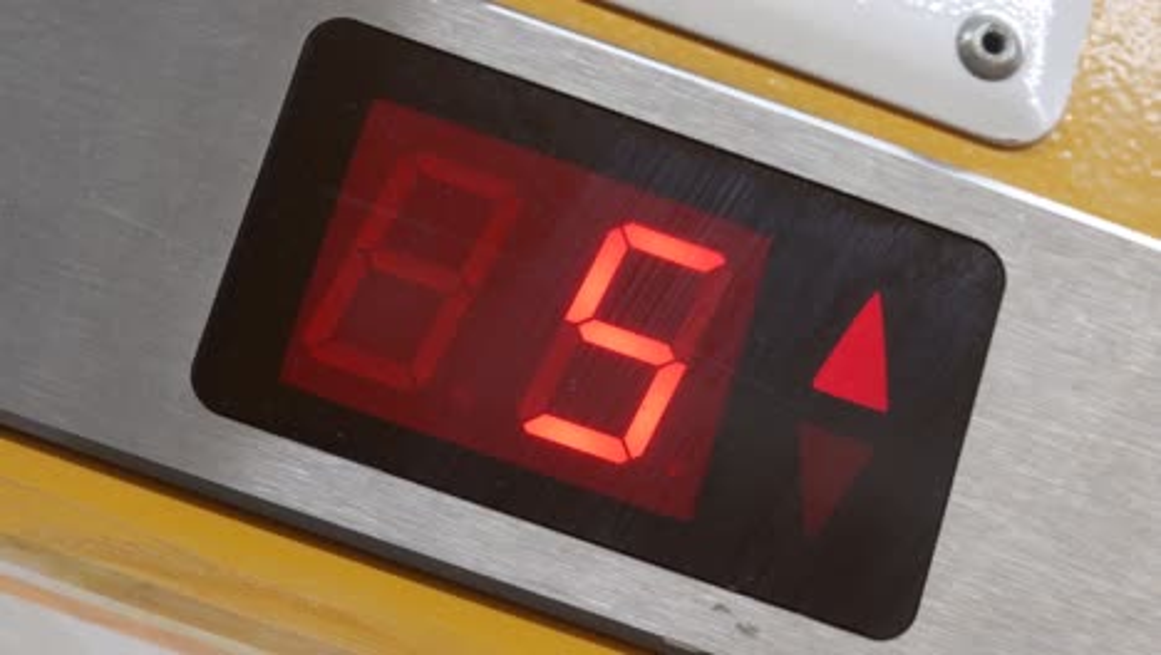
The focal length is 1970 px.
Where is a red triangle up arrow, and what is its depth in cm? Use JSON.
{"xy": [859, 360], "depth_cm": 26.5}
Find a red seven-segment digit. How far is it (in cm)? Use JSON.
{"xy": [626, 343], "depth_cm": 26.3}
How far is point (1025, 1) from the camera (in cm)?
27.5
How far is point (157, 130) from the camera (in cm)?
26.3
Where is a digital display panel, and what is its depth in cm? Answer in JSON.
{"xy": [604, 328], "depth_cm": 26.3}
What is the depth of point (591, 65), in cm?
26.8
